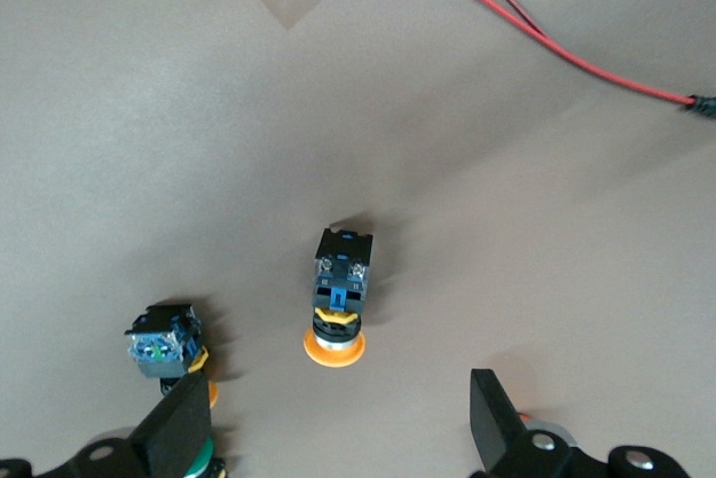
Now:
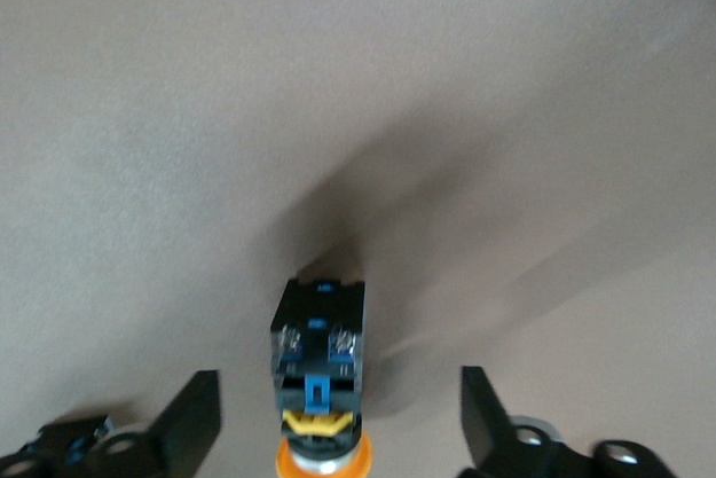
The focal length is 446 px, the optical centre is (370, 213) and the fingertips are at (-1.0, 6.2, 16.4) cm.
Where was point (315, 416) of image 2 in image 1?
[335, 312]
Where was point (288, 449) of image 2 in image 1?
[313, 332]
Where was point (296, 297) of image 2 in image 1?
[329, 240]
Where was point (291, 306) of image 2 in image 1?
[327, 245]
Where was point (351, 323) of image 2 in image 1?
[362, 259]
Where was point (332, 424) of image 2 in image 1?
[345, 318]
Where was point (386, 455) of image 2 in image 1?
[373, 351]
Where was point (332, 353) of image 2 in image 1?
[350, 275]
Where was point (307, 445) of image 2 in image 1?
[326, 331]
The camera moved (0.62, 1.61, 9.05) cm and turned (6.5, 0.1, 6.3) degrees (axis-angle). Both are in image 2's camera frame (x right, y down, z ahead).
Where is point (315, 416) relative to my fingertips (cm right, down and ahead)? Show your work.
Match in image 1: (335, 312)
Lens distortion: small
Without the rotation = (335, 312) rotated by (-6.5, -0.1, -6.3) degrees = (347, 370)
Shift in y = 370 - 416 = -46 px
Pixels from centre = 370 - 213 = 157 px
Depth = (focal length · move down - pixels from centre · move ahead) / shift = (446 · 1.61 - 157 · 9.05) / (-46) = (718.06 - 1420.85) / (-46) = -702.79 / (-46) = 15.3 cm
Right of the camera = (x - centre x) · depth / focal length = (315 - 370) · 15.3 / 446 = -1.9 cm
Down from the camera = (y - centre y) · depth / focal length = (416 - 213) · 15.3 / 446 = 7.0 cm
Offset = (right, down, depth) - fingertips = (-1.9, 7.0, 15.3) - (-1.0, 6.2, 16.4) = (-0.9, 0.8, -1.1) cm
Is that point where the fingertips would close? yes
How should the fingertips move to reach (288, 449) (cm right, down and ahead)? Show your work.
Match in image 1: (313, 332)
Lens distortion: small
Without the rotation = (313, 332) rotated by (-6.5, -0.1, -6.3) degrees = (327, 394)
Shift in y = 394 - 449 = -55 px
Pixels from centre = 394 - 213 = 181 px
Depth = (focal length · move down - pixels from centre · move ahead) / shift = (446 · 1.61 - 181 · 9.05) / (-55) = (718.06 - 1638.05) / (-55) = -919.99 / (-55) = 16.7 cm
Right of the camera = (x - centre x) · depth / focal length = (288 - 370) · 16.7 / 446 = -3.1 cm
Down from the camera = (y - centre y) · depth / focal length = (449 - 213) · 16.7 / 446 = 8.8 cm
Offset = (right, down, depth) - fingertips = (-3.1, 8.8, 16.7) - (-1.0, 6.2, 16.4) = (-2.1, 2.6, 0.3) cm
Is that point where the fingertips would close? no
